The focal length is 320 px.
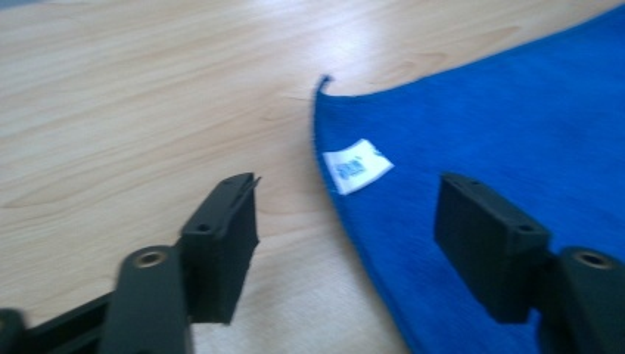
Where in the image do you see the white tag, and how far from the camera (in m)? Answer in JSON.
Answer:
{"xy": [357, 167], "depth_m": 0.157}

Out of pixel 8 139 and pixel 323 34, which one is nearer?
pixel 8 139

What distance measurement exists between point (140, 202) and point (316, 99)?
0.346 feet

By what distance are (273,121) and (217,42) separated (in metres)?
0.084

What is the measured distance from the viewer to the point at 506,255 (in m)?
0.071

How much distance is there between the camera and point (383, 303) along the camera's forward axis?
125mm

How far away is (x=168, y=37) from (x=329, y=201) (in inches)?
6.49

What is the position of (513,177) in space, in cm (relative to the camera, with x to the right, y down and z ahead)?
(10.0, 0.0, 15.8)

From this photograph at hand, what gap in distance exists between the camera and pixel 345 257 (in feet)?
0.443

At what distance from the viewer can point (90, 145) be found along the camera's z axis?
16.5cm

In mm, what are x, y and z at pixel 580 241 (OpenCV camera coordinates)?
(117, 28, 139)

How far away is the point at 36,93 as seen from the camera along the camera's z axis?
185 millimetres

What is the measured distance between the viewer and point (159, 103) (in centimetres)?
18.2

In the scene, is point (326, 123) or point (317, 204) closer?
point (317, 204)

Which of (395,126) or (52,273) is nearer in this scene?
(52,273)

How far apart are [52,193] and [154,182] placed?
4.6 centimetres

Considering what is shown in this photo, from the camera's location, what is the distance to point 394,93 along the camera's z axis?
189mm

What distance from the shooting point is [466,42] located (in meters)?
0.222
